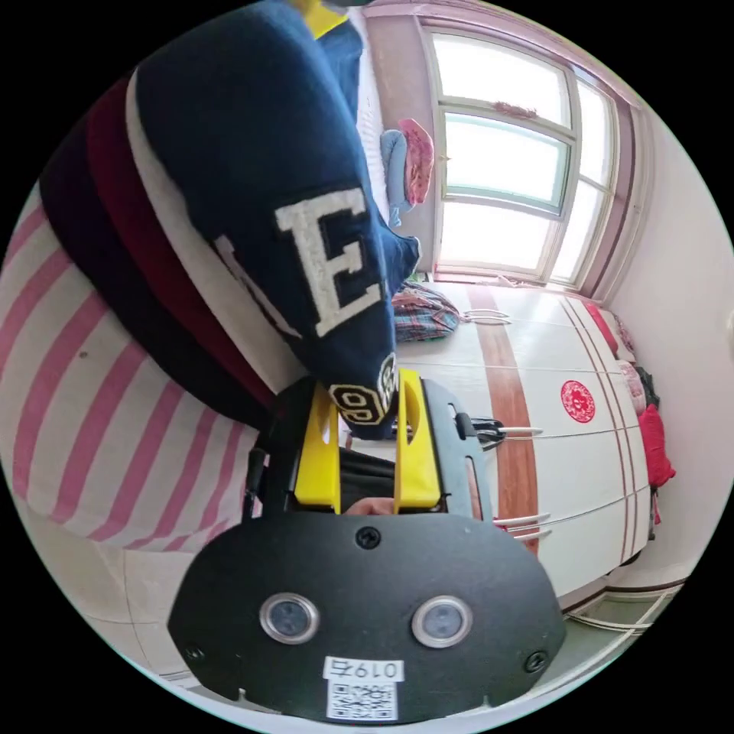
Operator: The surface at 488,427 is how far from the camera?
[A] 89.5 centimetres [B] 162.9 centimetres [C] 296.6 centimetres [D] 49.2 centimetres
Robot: A
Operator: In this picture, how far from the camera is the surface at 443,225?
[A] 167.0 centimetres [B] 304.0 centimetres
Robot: A
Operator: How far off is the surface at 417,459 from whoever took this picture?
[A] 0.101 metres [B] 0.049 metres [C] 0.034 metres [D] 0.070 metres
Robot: D
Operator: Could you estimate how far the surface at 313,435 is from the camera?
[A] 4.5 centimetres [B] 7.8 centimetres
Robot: B
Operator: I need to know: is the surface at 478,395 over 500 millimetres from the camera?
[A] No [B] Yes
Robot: B
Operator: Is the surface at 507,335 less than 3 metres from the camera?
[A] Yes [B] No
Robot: A
